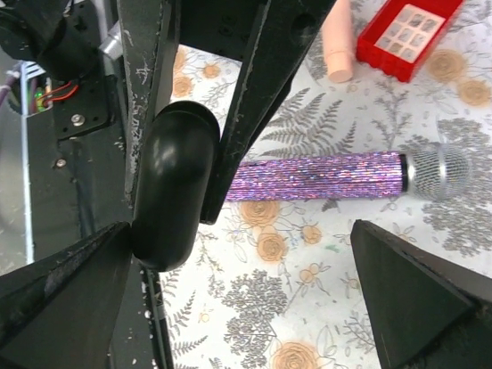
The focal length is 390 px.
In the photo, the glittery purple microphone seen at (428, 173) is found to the right of the gripper.
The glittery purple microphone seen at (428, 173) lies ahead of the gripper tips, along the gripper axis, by 5.0 inches.
